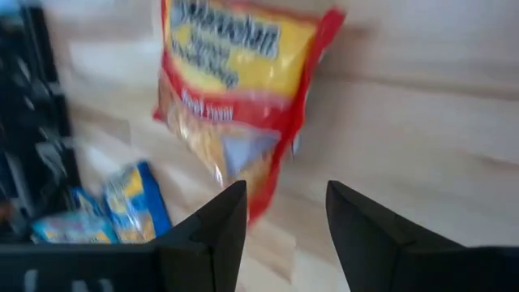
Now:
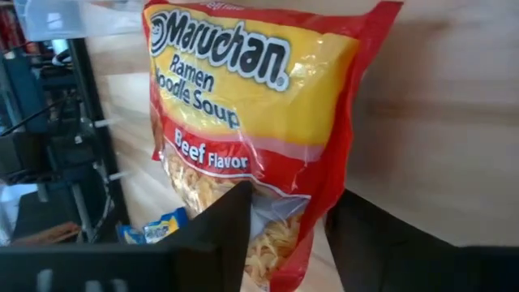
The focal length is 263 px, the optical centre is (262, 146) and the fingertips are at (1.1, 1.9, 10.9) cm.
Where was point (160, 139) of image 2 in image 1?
[167, 98]
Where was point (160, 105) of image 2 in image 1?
[173, 70]
